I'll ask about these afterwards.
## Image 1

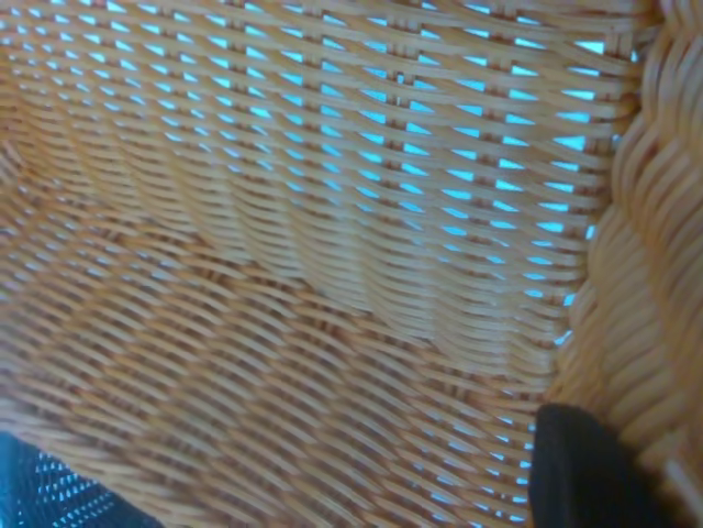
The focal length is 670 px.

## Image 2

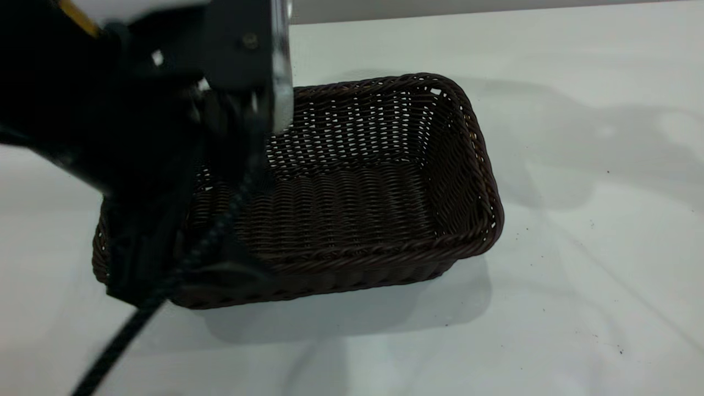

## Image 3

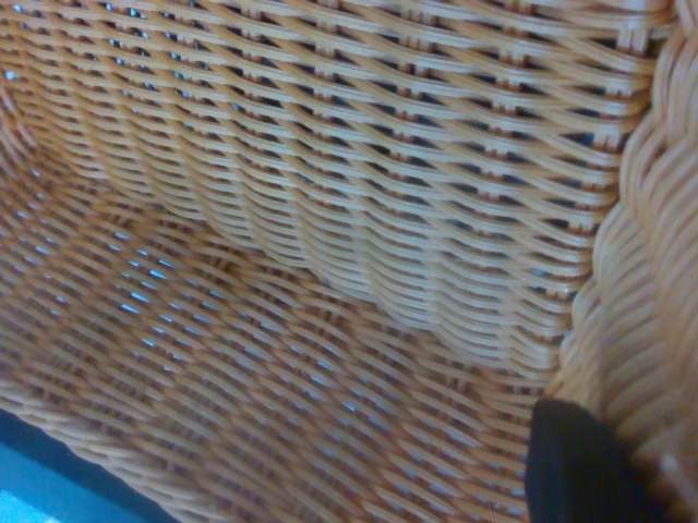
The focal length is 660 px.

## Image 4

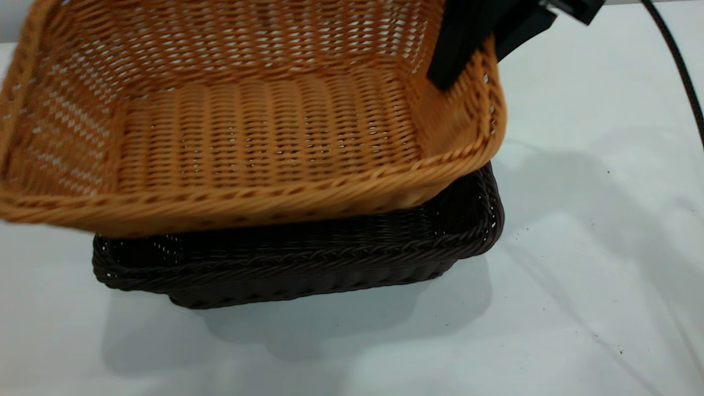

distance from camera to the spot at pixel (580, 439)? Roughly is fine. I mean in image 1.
10cm.
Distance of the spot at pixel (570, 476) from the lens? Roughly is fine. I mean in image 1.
10cm.
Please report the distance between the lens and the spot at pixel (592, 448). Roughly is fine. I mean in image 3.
10cm.
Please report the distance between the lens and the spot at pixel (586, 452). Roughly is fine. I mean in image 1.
10cm.
